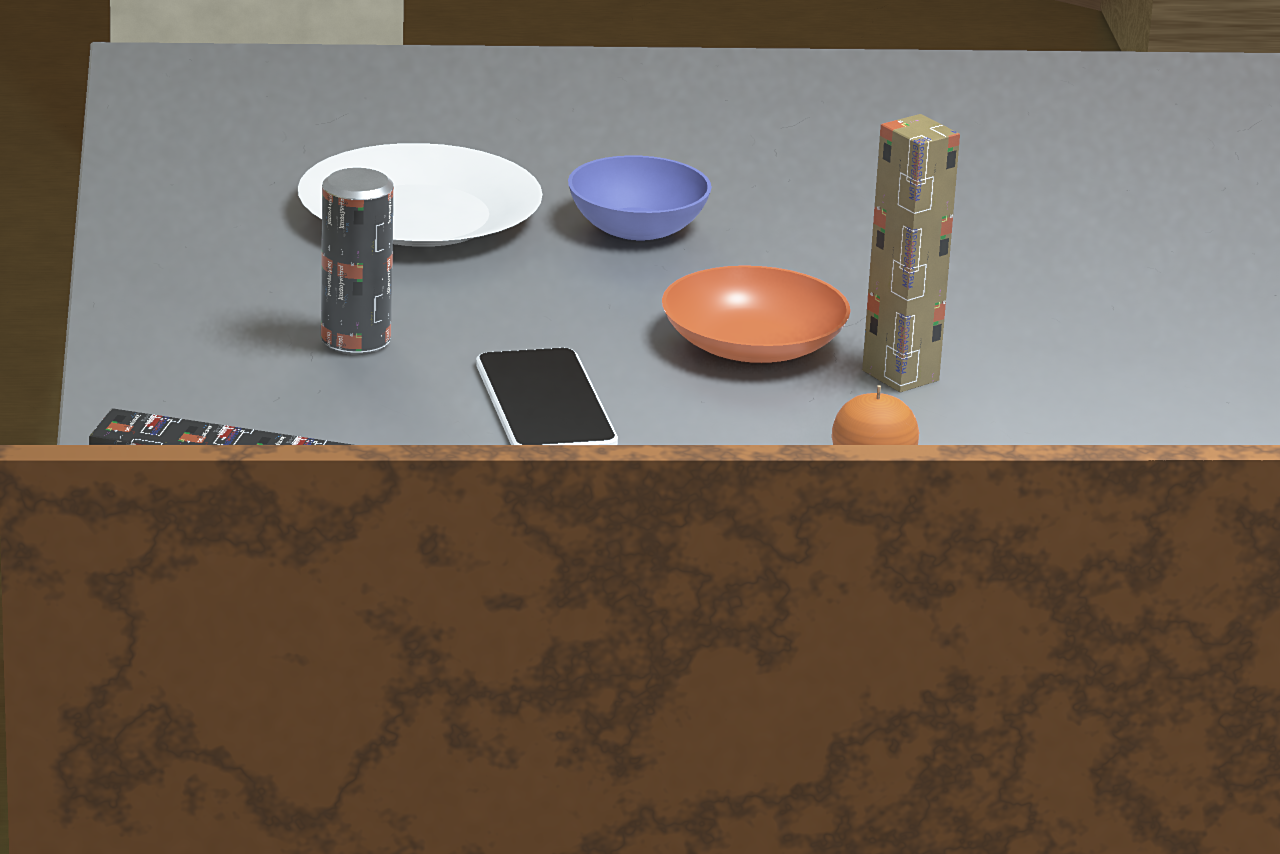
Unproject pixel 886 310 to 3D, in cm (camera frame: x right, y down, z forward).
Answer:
(18.4, -8.7, 312.7)

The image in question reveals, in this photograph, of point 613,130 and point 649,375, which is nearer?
point 649,375

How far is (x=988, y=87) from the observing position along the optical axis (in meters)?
3.694

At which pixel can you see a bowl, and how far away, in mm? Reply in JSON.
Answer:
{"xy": [639, 195], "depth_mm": 3420}

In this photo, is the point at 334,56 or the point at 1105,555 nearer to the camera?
the point at 1105,555

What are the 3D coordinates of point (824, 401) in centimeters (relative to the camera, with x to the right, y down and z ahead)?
(13.7, -1.9, 312.1)

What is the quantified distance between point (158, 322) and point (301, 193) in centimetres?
22.5

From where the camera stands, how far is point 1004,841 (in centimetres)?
261.9

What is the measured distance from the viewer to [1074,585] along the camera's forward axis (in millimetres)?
2540

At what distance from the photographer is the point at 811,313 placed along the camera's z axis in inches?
127.09

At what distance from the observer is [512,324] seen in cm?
321.6

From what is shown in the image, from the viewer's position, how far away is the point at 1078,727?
8.484ft

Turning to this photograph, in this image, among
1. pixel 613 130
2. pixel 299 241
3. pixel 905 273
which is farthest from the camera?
pixel 613 130

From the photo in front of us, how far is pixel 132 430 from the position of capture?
2946 mm

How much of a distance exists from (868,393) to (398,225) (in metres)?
0.451

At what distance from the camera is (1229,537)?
2.534 meters

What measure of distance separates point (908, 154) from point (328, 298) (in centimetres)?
44.9

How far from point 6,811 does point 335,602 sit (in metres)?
1.607
